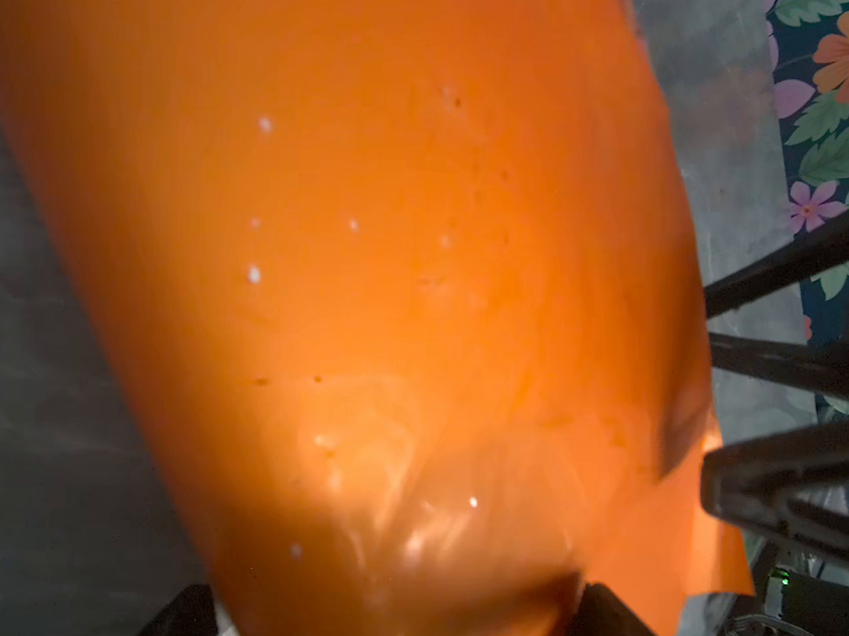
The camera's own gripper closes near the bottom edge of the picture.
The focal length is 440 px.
From the viewpoint of this photo, the paper located at column 375, row 302 is 0.059 meters away.
In the gripper frame, the vertical correction needed to align with the paper located at column 375, row 302 is 0.068 meters up.
The left/right displacement of the paper located at column 375, row 302 relative to the tool tip is 0.003 meters to the left.
